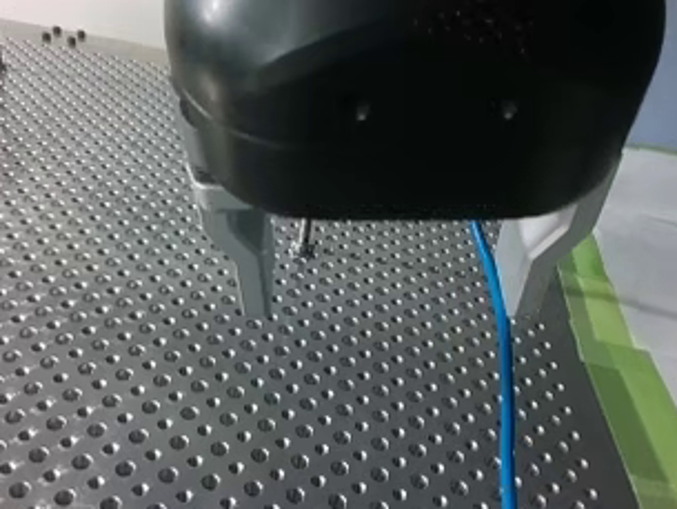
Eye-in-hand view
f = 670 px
I'm checking: the spot at pixel 198,290 further than 50 centimeters from the camera? Write 1 for yes and 0 for no.

0

Depth estimate for the spot at pixel 118,450, please. Roughly is fine.

32 centimeters

what is distance between the spot at pixel 118,450 and the spot at pixel 653,290
Roughly is fine.

42 centimeters

